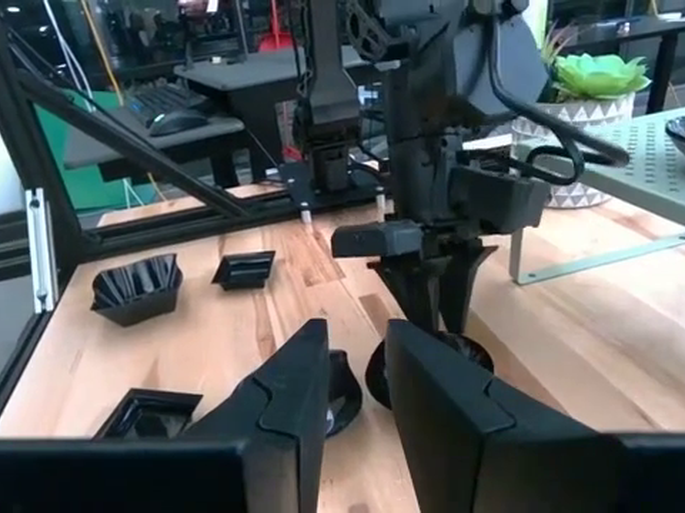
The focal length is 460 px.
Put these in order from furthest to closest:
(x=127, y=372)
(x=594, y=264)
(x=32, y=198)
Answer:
(x=32, y=198), (x=594, y=264), (x=127, y=372)

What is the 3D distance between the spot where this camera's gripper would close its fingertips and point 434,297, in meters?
0.247

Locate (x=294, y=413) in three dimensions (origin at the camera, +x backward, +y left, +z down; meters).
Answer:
(-0.062, 0.007, 0.021)

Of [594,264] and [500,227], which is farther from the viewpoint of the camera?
[594,264]

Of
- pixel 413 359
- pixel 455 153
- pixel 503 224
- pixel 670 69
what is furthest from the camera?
pixel 670 69

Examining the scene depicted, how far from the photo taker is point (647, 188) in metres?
0.282

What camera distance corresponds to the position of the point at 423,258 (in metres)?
0.328

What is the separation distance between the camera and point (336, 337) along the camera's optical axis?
408 mm

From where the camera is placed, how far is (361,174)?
68.1cm

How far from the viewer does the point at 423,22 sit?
0.293m

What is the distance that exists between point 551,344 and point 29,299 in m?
0.578

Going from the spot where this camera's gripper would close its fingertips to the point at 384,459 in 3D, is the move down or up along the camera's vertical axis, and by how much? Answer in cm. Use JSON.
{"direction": "down", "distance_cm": 11.0}

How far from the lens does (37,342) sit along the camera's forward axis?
0.443 m

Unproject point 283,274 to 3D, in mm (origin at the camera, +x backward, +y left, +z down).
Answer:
(-514, 67, 20)

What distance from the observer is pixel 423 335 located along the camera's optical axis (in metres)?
0.095

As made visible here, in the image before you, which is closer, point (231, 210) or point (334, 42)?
point (334, 42)

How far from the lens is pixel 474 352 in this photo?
341 millimetres

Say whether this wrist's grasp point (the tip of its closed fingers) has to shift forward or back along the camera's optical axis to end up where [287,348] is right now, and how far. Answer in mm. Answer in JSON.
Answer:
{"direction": "back", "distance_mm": 22}

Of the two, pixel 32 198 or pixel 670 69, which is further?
pixel 670 69

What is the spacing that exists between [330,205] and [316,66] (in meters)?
0.181

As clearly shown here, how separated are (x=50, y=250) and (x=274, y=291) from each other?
0.284 metres

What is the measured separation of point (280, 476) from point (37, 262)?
58.1 cm

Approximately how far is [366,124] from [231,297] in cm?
29.2

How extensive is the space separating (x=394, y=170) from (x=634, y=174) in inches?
6.26

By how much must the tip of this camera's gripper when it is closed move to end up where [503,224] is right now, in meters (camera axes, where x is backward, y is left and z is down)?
(-0.208, -0.104, -0.040)

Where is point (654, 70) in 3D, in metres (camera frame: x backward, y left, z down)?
(-3.087, -2.015, -1.208)

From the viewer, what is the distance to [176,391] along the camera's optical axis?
14.33 inches
